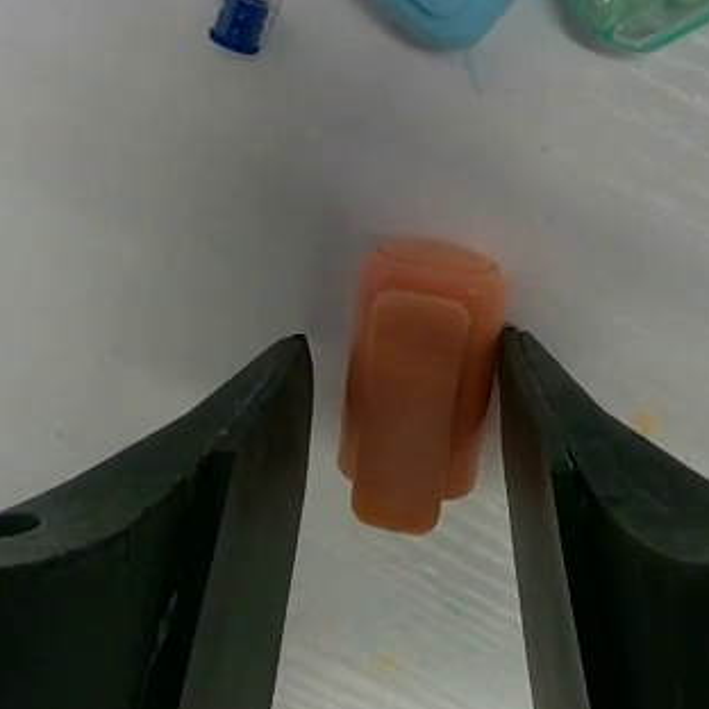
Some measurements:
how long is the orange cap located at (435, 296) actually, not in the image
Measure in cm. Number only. 4.9
